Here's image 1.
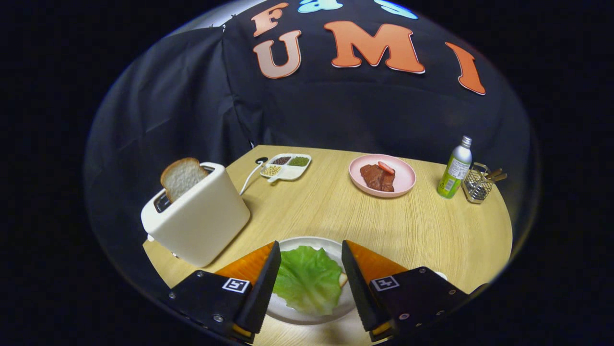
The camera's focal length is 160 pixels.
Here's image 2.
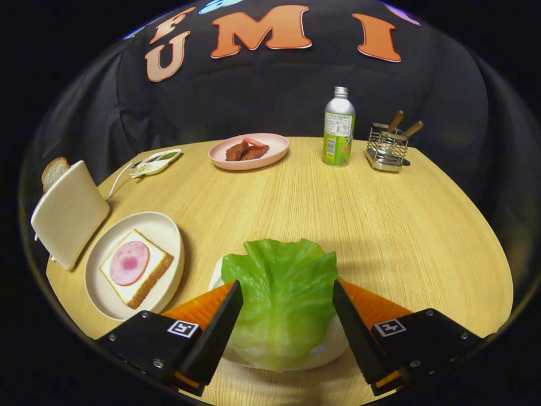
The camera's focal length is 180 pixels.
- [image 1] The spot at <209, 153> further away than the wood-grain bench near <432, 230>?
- Yes
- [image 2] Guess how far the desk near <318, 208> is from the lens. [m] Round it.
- From where the picture was taken, the desk near <318, 208> is about 0.28 meters away.
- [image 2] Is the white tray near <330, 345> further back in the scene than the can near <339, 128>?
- No
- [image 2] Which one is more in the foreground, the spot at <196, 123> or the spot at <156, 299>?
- The spot at <196, 123> and the spot at <156, 299> differ in depth, and the closer of them is the spot at <156, 299>.
